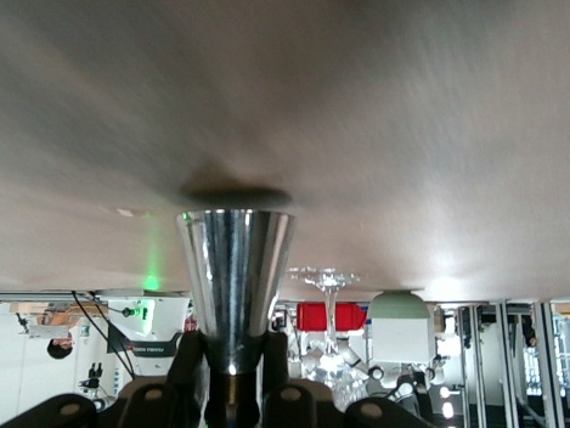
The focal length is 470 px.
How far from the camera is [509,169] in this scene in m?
0.124

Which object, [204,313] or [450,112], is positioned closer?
[450,112]

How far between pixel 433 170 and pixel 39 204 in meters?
0.131

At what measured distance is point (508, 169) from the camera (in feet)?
0.408

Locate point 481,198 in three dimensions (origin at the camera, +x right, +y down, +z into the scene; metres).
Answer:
(0.065, -0.005, 0.158)

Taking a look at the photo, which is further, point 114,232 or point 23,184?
point 114,232

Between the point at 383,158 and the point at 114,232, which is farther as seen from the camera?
the point at 114,232

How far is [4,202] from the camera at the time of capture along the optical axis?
0.157m

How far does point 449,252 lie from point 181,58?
275 millimetres

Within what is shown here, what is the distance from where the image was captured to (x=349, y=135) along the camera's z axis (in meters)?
0.098

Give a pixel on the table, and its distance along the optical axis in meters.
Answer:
(259,83), 0.075 meters

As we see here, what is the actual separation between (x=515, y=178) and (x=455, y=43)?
3.17 inches

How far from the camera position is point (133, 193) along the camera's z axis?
0.146 meters

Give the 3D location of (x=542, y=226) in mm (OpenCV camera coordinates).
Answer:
(114, 6, 214)

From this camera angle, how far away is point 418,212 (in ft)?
0.583

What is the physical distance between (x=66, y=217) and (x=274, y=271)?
95 millimetres

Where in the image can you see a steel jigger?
(232,282)

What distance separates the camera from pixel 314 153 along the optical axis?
110 millimetres

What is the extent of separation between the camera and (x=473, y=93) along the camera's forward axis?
0.079 meters
